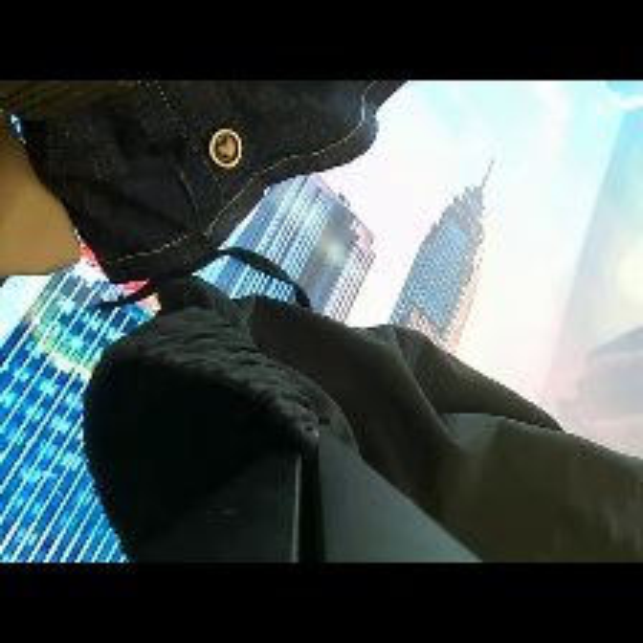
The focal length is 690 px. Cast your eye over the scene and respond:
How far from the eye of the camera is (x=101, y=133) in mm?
277

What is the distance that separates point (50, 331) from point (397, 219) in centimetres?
25.9

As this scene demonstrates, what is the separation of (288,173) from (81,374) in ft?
0.488

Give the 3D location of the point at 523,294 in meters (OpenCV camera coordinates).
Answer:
(0.186, -0.032, 0.571)

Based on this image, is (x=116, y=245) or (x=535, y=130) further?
(x=535, y=130)

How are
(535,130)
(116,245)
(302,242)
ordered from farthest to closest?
1. (535,130)
2. (302,242)
3. (116,245)

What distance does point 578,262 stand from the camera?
0.632 m

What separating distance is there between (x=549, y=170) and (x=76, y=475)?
49.1 centimetres

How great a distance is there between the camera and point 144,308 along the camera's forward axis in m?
0.358

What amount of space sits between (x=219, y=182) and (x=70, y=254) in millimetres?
82

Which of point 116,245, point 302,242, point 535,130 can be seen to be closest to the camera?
point 116,245

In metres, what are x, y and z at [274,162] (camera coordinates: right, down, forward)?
(-0.013, -0.089, 0.359)

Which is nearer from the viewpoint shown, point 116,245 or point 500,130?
point 116,245

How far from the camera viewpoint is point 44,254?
290 millimetres

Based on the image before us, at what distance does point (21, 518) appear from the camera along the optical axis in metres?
0.309

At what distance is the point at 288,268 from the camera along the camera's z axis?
42.1 cm

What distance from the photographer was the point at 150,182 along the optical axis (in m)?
0.304

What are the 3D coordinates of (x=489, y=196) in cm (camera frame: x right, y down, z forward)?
(15.4, -11.0, 55.8)

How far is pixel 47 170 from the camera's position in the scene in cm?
27.4

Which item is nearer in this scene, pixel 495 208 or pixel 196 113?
pixel 196 113

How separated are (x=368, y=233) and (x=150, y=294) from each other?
6.92 inches

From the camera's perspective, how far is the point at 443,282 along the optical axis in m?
0.509

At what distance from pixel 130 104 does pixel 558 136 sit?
1.547 ft
